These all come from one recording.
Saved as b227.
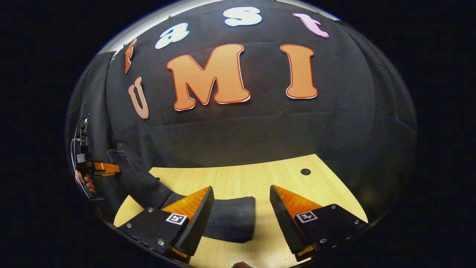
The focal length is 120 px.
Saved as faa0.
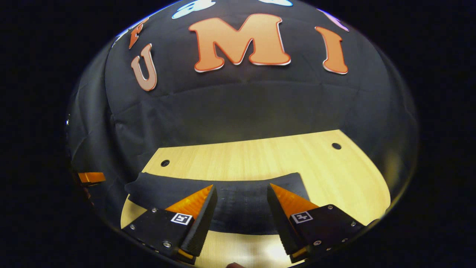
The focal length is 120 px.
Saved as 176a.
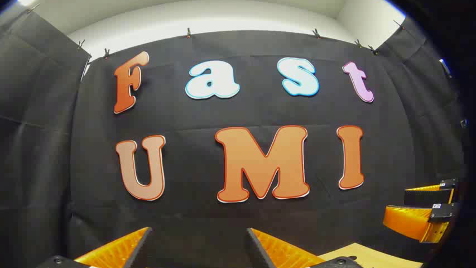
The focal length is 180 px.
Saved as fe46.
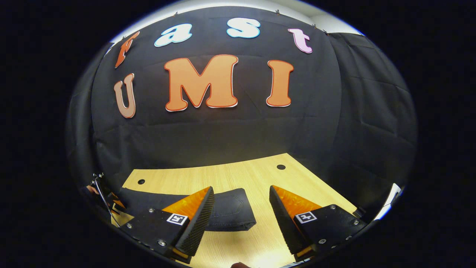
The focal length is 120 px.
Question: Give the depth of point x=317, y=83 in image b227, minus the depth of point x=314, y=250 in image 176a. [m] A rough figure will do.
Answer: -0.19 m

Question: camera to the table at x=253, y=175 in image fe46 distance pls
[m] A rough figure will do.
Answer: 0.58 m

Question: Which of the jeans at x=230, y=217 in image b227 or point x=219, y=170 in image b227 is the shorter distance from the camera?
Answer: the jeans at x=230, y=217 in image b227

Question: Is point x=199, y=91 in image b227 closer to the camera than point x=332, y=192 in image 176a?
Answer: yes

